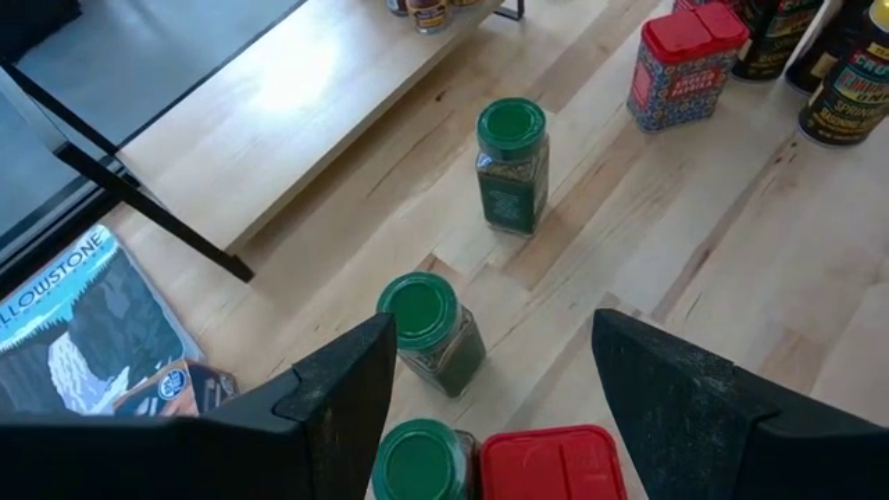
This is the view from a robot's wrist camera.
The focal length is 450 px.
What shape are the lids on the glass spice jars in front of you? The lids are round.
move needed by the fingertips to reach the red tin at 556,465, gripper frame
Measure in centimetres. right by 4.2, then down by 11.3, then forward by 7.0
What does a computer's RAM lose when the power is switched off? The data stored in it
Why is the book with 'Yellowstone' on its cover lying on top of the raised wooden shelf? It isn't; it's below, beside the shelf.
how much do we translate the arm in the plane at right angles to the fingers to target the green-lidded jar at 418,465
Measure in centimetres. left by 2.3, then down by 10.2
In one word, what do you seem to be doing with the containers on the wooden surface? Organizing
